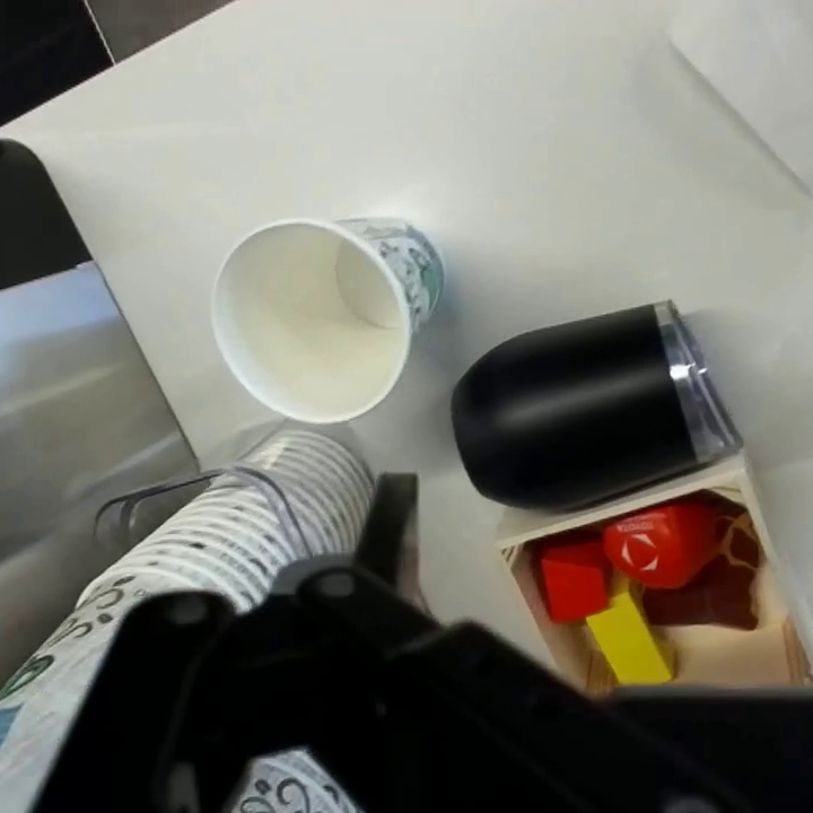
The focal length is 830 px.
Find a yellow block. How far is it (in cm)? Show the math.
Position in the image: (627, 643)
Endpoints: (603, 654), (650, 627)
Apparent size = √((650 - 603)² + (654 - 627)²) = 54 px
Real size ≈ 3.1 cm
Distance from the camera = focal length × real size / apparent size = 830 × 3.1 / 54 = 47.6 cm
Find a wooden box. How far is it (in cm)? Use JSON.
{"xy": [690, 483], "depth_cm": 39.0}
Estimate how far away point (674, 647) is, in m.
0.487
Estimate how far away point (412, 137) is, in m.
0.423
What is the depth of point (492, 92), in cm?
40.7
